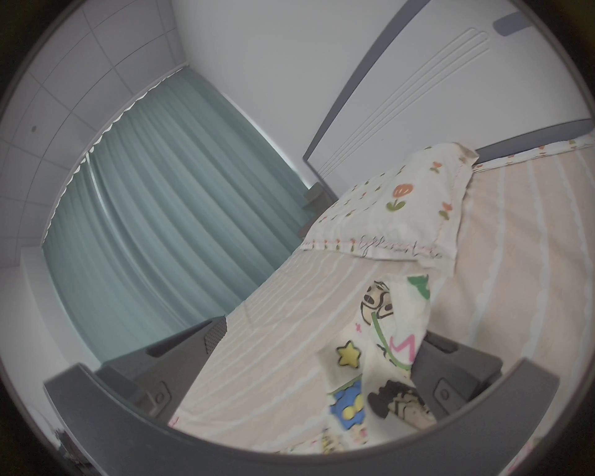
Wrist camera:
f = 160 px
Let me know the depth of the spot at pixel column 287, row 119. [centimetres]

89.3

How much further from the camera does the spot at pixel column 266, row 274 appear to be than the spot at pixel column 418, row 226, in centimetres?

110.8

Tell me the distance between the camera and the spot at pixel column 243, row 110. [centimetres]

118.3

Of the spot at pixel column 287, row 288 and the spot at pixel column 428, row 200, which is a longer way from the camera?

spot at pixel column 287, row 288

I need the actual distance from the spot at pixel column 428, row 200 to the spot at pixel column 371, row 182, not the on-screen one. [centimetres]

38.1

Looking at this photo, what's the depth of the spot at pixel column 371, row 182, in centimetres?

58.5

